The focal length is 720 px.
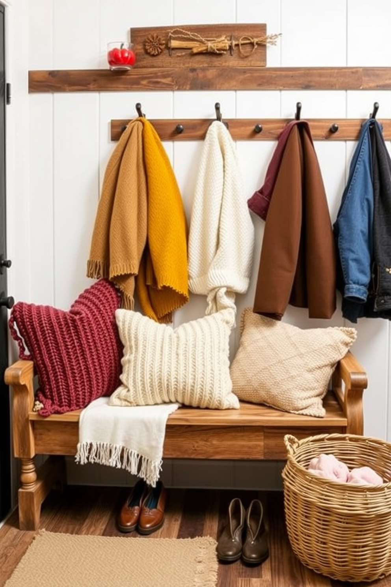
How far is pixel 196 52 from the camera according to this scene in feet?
8.73

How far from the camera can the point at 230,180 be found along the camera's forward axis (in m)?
2.62

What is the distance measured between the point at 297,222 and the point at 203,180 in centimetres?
39

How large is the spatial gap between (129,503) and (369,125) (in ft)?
5.19

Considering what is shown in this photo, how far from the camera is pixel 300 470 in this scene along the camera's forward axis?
2129mm

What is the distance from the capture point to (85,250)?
2.78m

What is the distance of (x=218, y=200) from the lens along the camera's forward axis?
8.54 feet

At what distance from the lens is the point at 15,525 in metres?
2.47

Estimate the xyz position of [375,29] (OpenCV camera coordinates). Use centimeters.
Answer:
(65, -96, 263)

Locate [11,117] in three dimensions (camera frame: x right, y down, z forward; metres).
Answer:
(-0.65, -0.63, 2.57)

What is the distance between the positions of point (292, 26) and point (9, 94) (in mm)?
1053

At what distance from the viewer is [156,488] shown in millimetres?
2570

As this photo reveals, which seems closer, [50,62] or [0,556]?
[0,556]

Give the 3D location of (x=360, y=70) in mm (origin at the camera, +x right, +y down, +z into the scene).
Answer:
(599, -811, 2619)

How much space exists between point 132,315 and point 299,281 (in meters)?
0.62

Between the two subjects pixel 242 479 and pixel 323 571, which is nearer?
pixel 323 571

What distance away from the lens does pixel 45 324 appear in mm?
2381

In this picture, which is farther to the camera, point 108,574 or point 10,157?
point 10,157

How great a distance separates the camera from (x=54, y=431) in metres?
2.43

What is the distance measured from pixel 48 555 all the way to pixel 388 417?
4.41 ft

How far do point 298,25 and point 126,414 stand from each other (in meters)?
1.53
